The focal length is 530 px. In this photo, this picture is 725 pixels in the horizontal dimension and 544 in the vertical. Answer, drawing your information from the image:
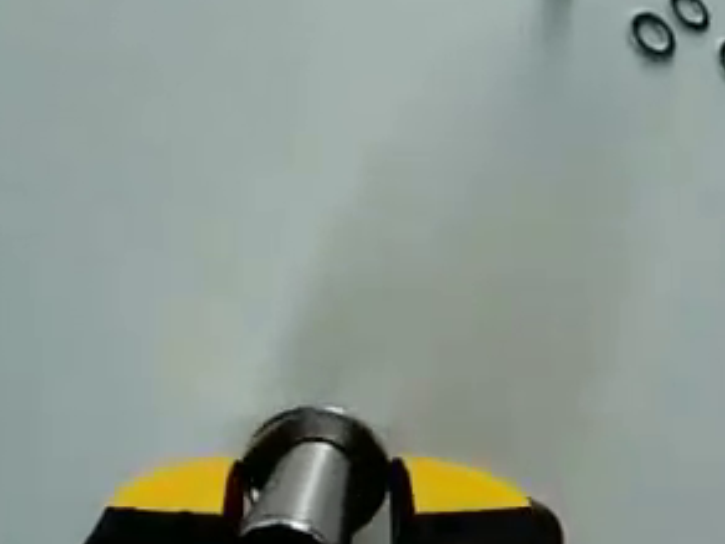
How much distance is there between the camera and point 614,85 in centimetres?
15.2

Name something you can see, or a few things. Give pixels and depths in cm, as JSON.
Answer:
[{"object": "metal cylinder", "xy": [304, 505], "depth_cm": 7.8}]

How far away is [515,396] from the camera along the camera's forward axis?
14.3 centimetres

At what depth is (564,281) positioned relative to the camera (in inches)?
5.75

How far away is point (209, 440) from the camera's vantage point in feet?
0.469

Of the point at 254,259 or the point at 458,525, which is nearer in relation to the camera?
the point at 458,525

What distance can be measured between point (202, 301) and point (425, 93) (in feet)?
0.297

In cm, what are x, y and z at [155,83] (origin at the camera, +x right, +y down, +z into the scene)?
(-6.7, -6.1, 15.3)

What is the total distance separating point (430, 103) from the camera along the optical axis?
0.496 feet

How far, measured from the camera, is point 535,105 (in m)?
0.151

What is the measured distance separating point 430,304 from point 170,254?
77 mm

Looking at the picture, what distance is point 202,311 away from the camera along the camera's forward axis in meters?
0.146

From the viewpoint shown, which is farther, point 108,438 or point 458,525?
point 108,438

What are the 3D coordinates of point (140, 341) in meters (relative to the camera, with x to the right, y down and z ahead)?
(-0.065, 0.022, 0.145)

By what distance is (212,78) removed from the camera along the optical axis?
0.153 meters

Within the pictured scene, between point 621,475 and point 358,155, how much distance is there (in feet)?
0.419

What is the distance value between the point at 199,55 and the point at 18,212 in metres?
0.082

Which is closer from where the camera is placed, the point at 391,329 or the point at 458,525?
the point at 458,525
